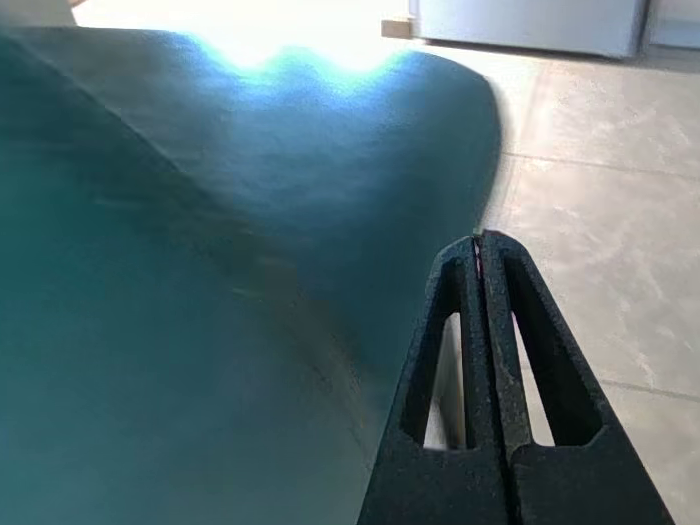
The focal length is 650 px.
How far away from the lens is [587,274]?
3.725 ft

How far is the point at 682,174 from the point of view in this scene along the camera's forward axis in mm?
1335

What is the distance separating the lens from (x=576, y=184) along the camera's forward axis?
1.347 metres

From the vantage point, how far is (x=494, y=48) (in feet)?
6.103

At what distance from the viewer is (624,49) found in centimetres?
170.7

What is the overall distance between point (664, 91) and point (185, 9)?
1579 mm

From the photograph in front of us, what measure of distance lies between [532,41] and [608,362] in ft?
3.726

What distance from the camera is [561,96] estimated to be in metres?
1.640

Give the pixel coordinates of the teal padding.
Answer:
(36, 317)

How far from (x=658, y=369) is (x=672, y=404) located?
67mm

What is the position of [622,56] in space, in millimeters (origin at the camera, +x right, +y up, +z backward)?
(759, 575, -1725)

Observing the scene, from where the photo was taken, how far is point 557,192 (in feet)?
4.358

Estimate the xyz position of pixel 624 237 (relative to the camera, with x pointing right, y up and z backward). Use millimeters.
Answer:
(535, 50, -1201)

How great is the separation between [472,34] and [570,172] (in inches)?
26.18

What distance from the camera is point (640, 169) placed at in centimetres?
136.3
